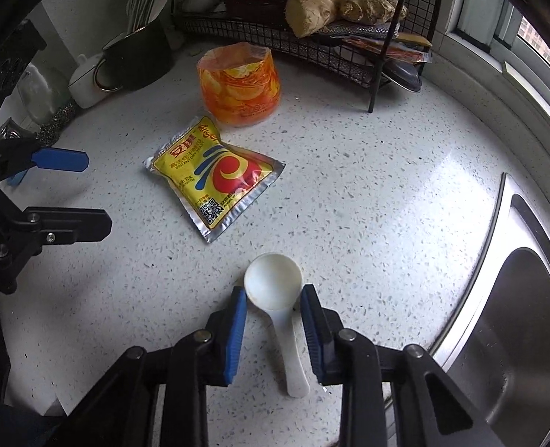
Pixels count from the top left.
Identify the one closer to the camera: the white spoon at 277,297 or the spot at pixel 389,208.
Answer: the white spoon at 277,297
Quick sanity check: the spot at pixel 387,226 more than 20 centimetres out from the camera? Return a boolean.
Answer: false
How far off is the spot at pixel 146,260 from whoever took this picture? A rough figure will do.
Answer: 13 centimetres
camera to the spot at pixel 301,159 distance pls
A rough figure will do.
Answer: 16 centimetres
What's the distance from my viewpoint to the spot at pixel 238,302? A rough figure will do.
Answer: 10 centimetres
